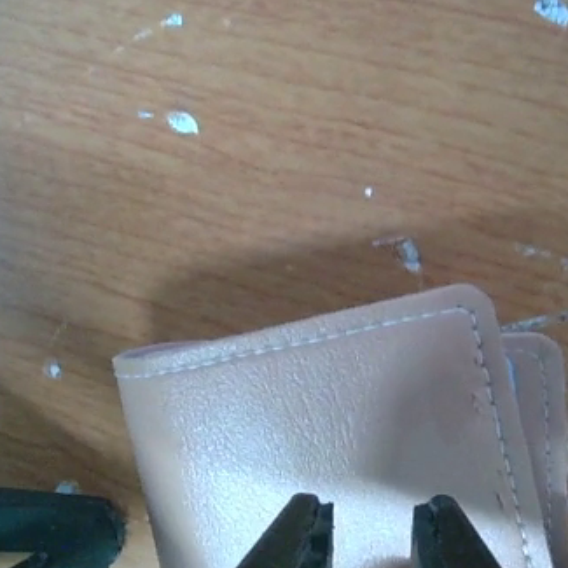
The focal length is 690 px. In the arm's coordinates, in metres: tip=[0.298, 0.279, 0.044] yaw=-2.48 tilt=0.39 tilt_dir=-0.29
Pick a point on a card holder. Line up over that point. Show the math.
Card holder: at (374, 408)
Going straight down, the gripper lands at: (397, 485)
Error right in the picture ≈ -0.003 m
Error up in the picture ≈ 0.012 m
Picture right, in the arm's axes = (cos(yaw), sin(yaw)) = (cos(-2.48), sin(-2.48)) = (-0.789, -0.614)
Picture up, in the arm's axes = (-sin(yaw), cos(yaw)) = (0.614, -0.789)
Move = error right × picture right + error up × picture up = -0.003 × (-0.789, -0.614) + 0.012 × (0.614, -0.789) = (0.010, -0.008) m
New position = tip + move = (0.298, 0.279) + (0.010, -0.008) = (0.308, 0.271) m
Length of the move = √(0.010² + (-0.008)²) = 0.013 m
Lined up to begin with (within 0.02 m)? 0.013 < 0.02, so yes
